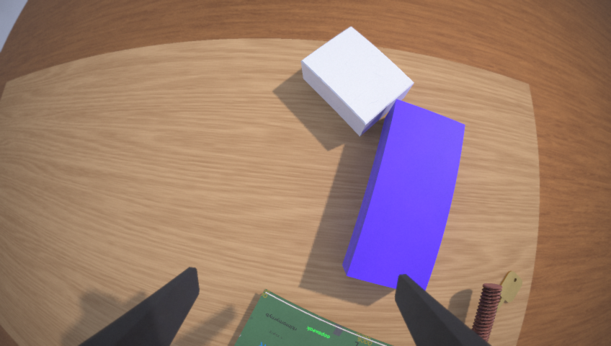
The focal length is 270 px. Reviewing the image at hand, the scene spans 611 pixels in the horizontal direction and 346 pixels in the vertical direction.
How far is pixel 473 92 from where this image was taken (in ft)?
0.747

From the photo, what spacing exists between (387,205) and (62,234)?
1.231ft

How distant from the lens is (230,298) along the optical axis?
21.2 cm

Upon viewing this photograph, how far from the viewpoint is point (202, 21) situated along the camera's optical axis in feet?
4.015

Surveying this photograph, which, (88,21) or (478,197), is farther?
(88,21)

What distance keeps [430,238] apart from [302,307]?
12.0cm

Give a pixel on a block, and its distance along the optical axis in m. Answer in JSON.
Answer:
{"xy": [406, 197], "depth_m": 0.177}

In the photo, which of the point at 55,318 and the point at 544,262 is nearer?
the point at 55,318

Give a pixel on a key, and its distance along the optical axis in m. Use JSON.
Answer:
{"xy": [509, 287], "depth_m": 0.192}

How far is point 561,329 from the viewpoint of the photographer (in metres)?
0.831

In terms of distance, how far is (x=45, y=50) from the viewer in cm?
136.8

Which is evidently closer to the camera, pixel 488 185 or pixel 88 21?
pixel 488 185

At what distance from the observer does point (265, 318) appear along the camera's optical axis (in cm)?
19.8

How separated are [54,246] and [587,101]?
2.468m

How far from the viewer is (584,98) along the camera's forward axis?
1028 millimetres

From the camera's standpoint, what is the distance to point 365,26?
1157 mm

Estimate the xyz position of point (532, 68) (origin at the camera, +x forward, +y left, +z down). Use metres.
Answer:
(1.078, -1.340, -0.620)

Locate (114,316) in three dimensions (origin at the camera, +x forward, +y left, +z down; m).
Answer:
(0.213, 0.214, 0.160)

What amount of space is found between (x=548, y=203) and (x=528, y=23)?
1.196 m
